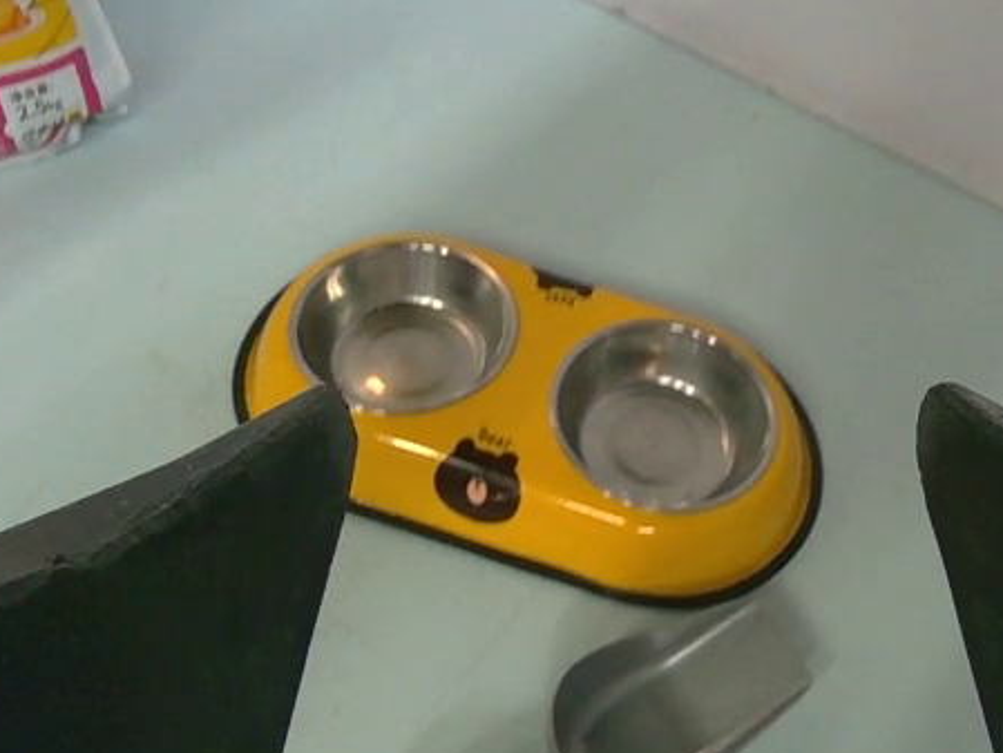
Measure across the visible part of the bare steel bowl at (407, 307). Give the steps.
Actual span: about 13.7 cm
Edges: (295, 327), (517, 327)
Span in the image = 517 - 295 = 222 px
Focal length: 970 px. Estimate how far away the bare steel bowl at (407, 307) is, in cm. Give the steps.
Depth = focal length * actual span / span in the image = 970 * 13.7 / 222 = 59.9 cm
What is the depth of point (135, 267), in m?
0.66
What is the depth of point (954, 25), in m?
0.78
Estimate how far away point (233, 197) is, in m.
0.71
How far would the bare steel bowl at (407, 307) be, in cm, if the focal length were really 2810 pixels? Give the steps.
Depth = focal length * actual span / span in the image = 2810 * 13.7 / 222 = 173.4 cm
